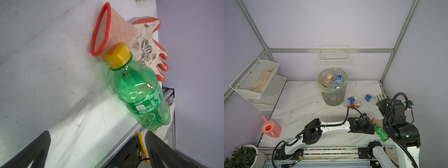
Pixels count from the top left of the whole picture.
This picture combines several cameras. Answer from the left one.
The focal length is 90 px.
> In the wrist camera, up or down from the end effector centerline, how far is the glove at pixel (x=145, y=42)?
up: 0.072 metres
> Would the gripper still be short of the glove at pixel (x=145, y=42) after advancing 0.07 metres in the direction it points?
yes
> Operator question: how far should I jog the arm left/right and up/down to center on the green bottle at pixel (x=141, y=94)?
right: 0.054 metres and up: 0.024 metres
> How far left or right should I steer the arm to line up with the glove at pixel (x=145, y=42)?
right: 0.091 metres
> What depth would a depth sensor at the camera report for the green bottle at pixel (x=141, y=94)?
around 0.115 metres
